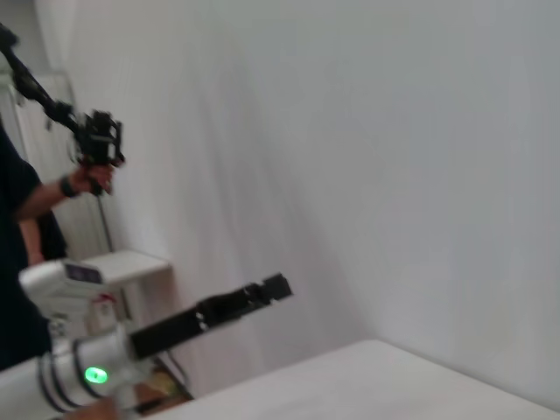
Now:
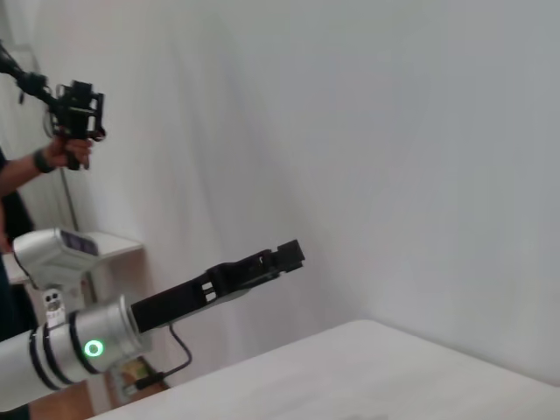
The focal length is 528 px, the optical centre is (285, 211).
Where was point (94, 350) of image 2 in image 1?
[95, 376]
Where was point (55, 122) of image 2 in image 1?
[78, 150]
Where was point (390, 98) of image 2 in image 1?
[386, 123]
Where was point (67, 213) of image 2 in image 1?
[103, 231]
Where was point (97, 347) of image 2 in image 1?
[97, 374]
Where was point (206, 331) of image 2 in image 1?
[229, 347]
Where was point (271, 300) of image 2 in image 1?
[287, 318]
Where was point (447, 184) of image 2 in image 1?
[441, 206]
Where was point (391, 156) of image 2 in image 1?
[389, 179]
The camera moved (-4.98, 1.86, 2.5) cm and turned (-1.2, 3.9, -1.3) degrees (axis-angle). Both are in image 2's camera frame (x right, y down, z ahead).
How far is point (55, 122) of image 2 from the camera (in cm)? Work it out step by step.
In image 1: (78, 150)
Lens distortion: small
Corrected for the turn = (78, 150) rotated by (1.2, -3.9, 1.3) degrees = (36, 132)
Parallax in x = 36 - 55 = -19 px
Pixels from centre = 36 - 285 = -249 px
Depth = (focal length · move right - pixels from centre · move ahead) / parallax = (528 · (-4.98) - (-249) · 2.5) / (-19) = (-2629.44 - (-622.5)) / (-19) = -2006.94 / (-19) = 105.6 cm
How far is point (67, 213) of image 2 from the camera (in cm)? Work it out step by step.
In image 1: (103, 231)
Lens distortion: small
Corrected for the turn = (103, 231) rotated by (1.2, -3.9, 1.3) degrees = (62, 216)
Parallax in x = 62 - 67 = -5 px, too small to triangulate
Estimated depth ≈ 292.5 cm
